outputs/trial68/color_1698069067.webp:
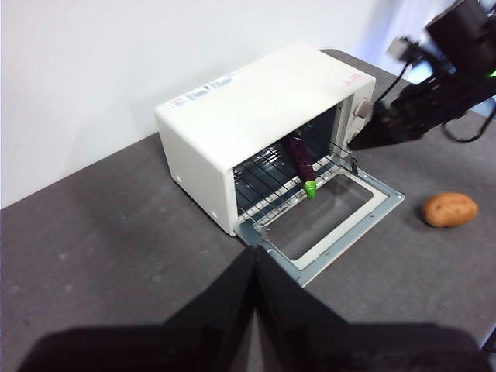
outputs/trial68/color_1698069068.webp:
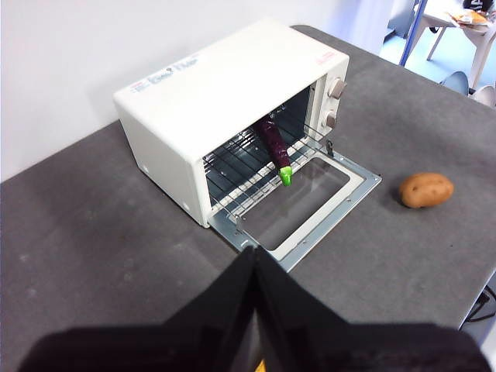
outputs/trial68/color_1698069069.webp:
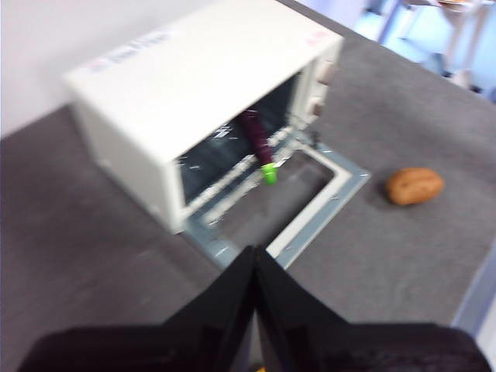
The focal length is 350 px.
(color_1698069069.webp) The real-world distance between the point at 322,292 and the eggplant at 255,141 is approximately 250 millimeters.
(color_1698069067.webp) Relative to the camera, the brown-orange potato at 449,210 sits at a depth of 637 millimeters.
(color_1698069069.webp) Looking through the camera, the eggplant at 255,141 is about 541 millimeters away.
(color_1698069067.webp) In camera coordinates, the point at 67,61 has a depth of 661 millimeters.
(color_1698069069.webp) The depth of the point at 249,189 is 582 millimeters.
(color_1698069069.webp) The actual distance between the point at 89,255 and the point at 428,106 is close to 740 millimeters.
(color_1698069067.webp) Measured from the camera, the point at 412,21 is 1432 millimeters away.
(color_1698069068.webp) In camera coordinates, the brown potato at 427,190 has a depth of 630 millimeters.
